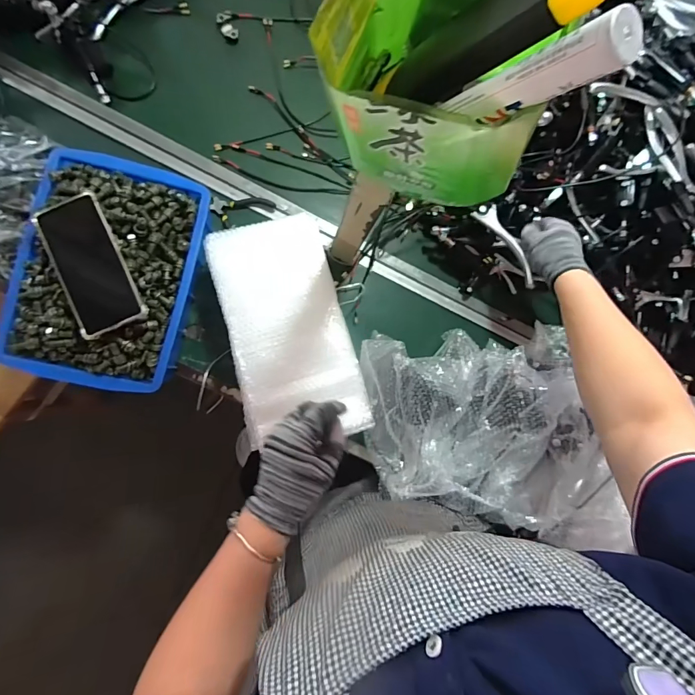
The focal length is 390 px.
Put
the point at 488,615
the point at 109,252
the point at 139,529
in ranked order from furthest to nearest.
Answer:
the point at 139,529 → the point at 109,252 → the point at 488,615

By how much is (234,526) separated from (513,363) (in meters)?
0.428

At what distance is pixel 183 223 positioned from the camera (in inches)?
21.34

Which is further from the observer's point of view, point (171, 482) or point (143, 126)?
point (171, 482)

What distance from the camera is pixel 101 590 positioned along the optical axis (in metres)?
1.639

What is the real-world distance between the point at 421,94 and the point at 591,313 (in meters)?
0.390

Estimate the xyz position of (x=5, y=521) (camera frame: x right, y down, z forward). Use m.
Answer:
(-1.223, 0.624, 1.412)

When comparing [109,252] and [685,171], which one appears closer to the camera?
[109,252]

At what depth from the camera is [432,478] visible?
1.883ft

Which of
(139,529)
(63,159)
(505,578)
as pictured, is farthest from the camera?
(139,529)

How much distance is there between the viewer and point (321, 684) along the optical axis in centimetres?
23.4

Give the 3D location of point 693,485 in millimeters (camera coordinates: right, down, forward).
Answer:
(247, 99, 282)

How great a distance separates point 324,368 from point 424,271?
27.6 centimetres

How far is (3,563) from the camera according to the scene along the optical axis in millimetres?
1457

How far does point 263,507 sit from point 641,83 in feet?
2.547

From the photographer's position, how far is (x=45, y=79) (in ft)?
1.929

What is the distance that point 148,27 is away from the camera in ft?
2.054

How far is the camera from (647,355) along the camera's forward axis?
42.4 centimetres

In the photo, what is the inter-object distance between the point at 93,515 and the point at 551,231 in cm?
180.6

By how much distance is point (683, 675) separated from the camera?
186 millimetres

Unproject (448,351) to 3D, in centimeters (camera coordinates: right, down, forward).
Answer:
(15.8, 0.6, 61.6)

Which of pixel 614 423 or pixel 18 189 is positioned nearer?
pixel 614 423

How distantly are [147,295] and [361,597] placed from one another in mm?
431
